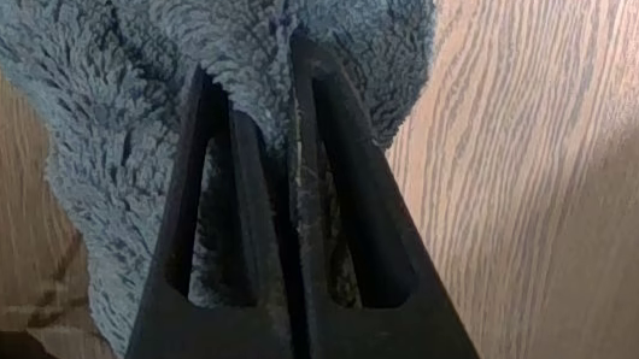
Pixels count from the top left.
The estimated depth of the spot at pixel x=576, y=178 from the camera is 55.4 cm.
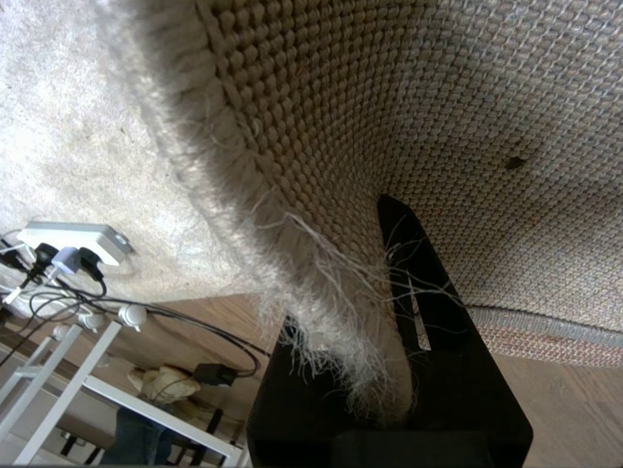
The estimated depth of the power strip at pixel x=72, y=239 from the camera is 64.1 cm.
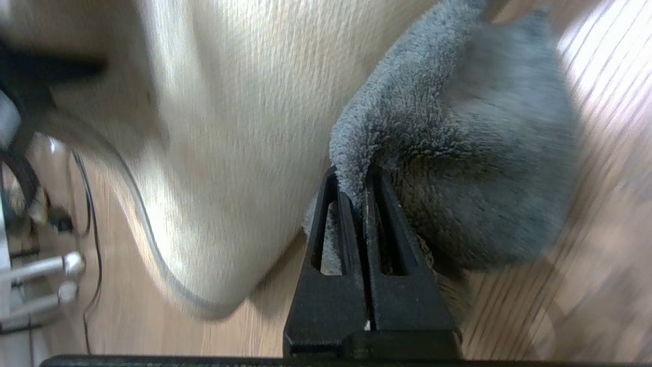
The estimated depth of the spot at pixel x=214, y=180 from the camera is 24.2 cm.
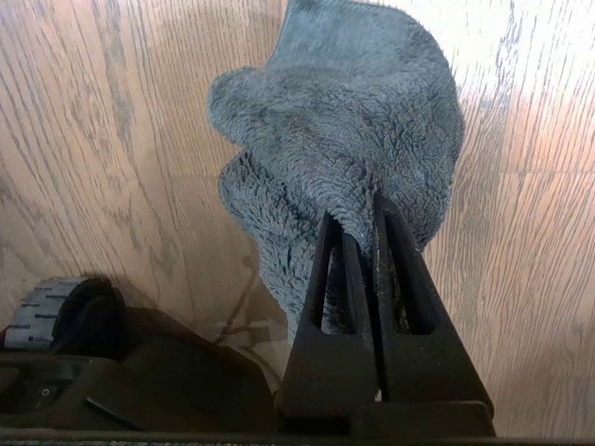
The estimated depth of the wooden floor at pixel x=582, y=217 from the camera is 46.7 cm.
